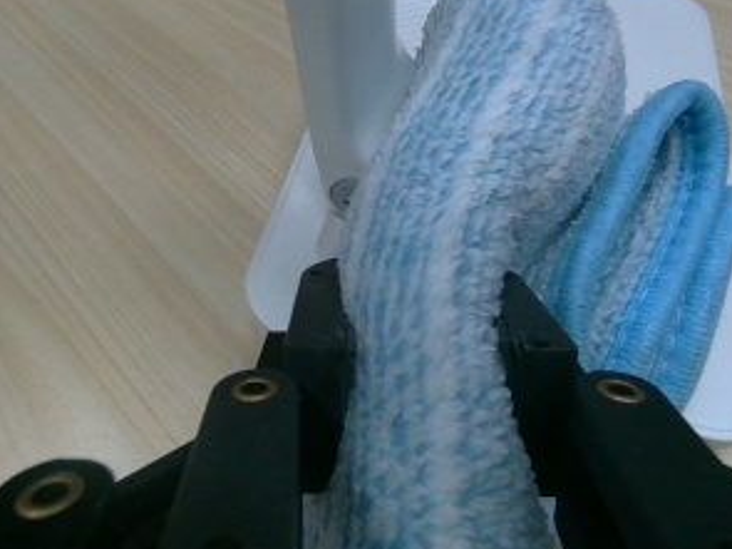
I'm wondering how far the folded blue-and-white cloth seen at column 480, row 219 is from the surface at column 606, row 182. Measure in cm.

4.9 cm.

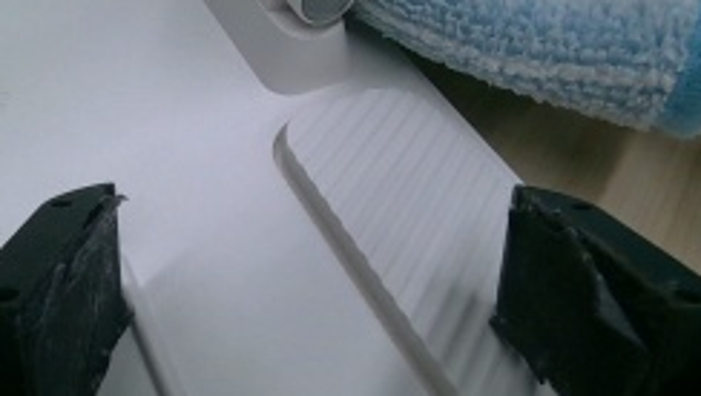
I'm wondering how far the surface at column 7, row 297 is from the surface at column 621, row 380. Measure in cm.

6.8 cm.

